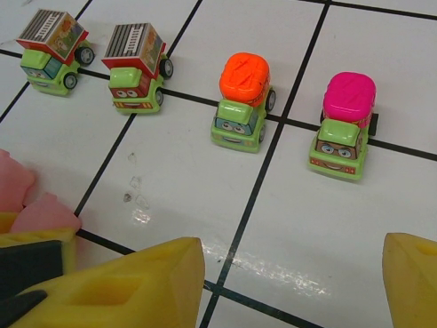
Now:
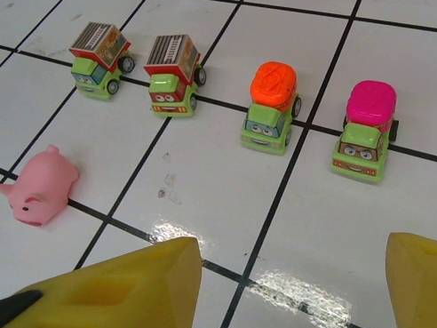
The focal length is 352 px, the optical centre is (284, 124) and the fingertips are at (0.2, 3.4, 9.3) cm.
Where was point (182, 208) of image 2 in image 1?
[150, 213]
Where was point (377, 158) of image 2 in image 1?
[357, 156]
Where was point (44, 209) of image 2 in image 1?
out of view
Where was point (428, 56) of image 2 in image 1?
[408, 43]
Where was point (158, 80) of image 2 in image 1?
[119, 74]
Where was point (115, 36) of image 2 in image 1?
[69, 24]
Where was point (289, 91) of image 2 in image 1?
[261, 84]
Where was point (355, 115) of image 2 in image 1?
[333, 110]
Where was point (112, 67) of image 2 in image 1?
[68, 59]
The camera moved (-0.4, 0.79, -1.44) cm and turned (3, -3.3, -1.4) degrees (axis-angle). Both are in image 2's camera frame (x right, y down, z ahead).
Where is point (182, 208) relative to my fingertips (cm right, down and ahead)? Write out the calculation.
In image 1: (150, 213)
Lens distortion: small
Without the rotation = (150, 213) rotated by (-3, 3.3, 1.4) degrees = (169, 228)
Shift in y = 228 - 208 = 20 px
Pixels from centre = 228 - 124 = 104 px
Depth = (focal length * move down - pixels from centre * move ahead) / shift = (352 * 0.79 - 104 * (-1.44)) / 20 = (278.08 - (-149.76)) / 20 = 427.84 / 20 = 21.4 cm
Right of the camera = (x - centre x) * depth / focal length = (182 - 284) * 21.4 / 352 = -6.2 cm
Down from the camera = (y - centre y) * depth / focal length = (208 - 124) * 21.4 / 352 = 5.1 cm
From the fingertips = (right, down, depth) - fingertips = (-6.2, 5.1, 21.4) - (0.2, 3.4, 9.3) = (-6.4, 1.7, 12.1) cm
Is that point where the fingertips would close? no
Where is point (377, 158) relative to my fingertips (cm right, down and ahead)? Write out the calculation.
In image 1: (357, 156)
Lens distortion: small
Without the rotation = (357, 156) rotated by (-3, 3.3, 1.4) degrees = (378, 177)
Shift in y = 177 - 158 = 19 px
Pixels from centre = 177 - 124 = 53 px
Depth = (focal length * move down - pixels from centre * move ahead) / shift = (352 * 0.79 - 53 * (-1.44)) / 19 = (278.08 - (-76.32)) / 19 = 354.4 / 19 = 18.7 cm
Right of the camera = (x - centre x) * depth / focal length = (377 - 284) * 18.7 / 352 = 4.9 cm
Down from the camera = (y - centre y) * depth / focal length = (158 - 124) * 18.7 / 352 = 1.8 cm
From the fingertips = (right, down, depth) - fingertips = (4.9, 1.8, 18.7) - (0.2, 3.4, 9.3) = (4.7, -1.6, 9.4) cm
Is that point where the fingertips would close? no
